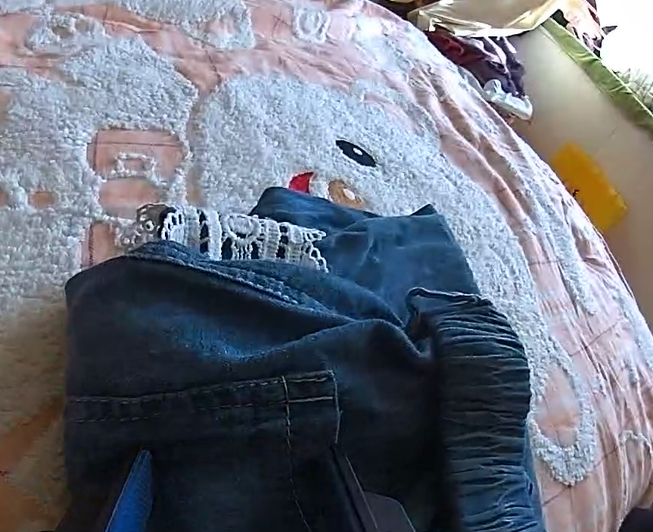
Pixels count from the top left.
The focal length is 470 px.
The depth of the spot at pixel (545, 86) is 162.1 cm.
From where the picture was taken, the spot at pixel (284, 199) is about 20.1 cm away.
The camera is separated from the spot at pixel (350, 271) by 18.2 cm.
